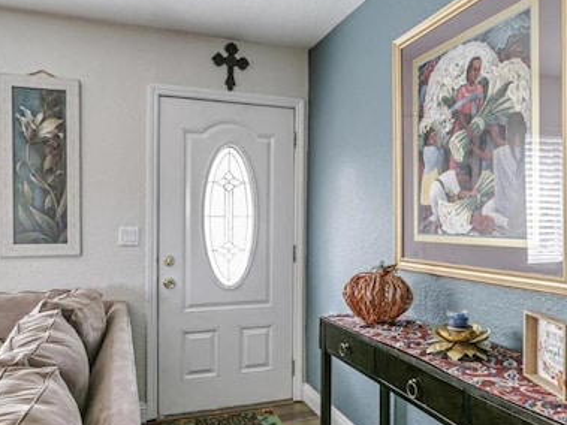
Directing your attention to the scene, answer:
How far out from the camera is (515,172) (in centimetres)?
160

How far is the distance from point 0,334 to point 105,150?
1.20 m

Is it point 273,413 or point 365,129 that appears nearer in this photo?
point 365,129

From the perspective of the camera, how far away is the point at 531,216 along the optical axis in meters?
1.52

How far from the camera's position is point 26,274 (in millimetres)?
2720

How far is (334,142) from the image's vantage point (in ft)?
9.59

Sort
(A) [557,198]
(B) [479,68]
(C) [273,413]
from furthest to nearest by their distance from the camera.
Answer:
1. (C) [273,413]
2. (B) [479,68]
3. (A) [557,198]

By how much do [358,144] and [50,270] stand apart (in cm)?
189

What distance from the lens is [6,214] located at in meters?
2.68

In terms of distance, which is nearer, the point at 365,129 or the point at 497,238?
the point at 497,238

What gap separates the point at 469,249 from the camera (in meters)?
1.79

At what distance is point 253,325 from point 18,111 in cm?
189

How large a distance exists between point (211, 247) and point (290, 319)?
0.74 metres

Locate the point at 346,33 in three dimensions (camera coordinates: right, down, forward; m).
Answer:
(0.36, -1.02, 2.82)

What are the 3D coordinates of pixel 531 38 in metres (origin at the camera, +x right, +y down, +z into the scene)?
(0.77, -0.54, 1.54)

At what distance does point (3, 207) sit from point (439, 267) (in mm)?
2314

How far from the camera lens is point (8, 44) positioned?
8.97ft

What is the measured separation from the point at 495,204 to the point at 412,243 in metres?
0.51

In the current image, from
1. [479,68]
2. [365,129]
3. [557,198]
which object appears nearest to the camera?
[557,198]

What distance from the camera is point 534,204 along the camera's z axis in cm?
151

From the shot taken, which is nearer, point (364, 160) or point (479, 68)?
point (479, 68)

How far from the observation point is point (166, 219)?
2983 mm

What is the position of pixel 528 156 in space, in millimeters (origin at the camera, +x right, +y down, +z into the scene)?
(776, -175, 1542)
